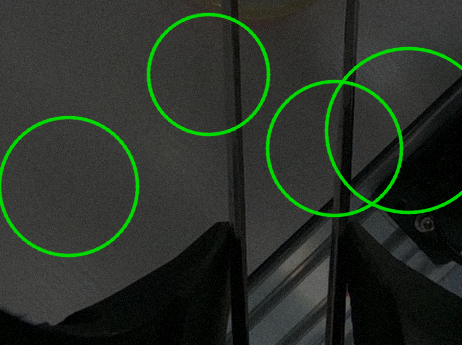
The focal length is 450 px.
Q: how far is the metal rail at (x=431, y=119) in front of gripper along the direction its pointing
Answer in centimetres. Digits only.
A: 13.6
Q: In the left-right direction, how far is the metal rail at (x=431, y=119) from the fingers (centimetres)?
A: 9.4 to the right
